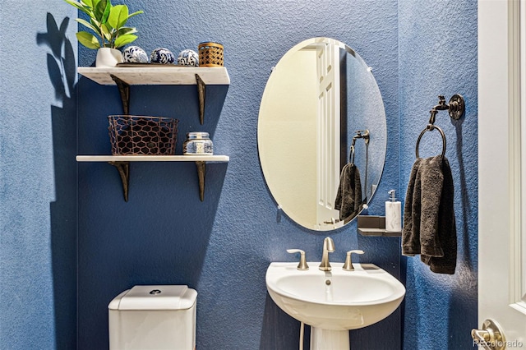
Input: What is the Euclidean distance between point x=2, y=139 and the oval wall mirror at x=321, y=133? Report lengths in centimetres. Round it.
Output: 136 centimetres
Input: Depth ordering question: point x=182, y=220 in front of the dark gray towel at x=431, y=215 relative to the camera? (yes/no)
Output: no
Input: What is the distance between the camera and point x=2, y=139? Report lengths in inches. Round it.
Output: 72 inches
